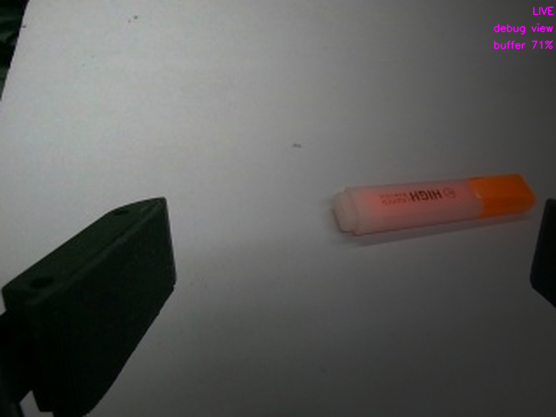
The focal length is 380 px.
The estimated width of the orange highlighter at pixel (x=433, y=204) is 2.4 cm.
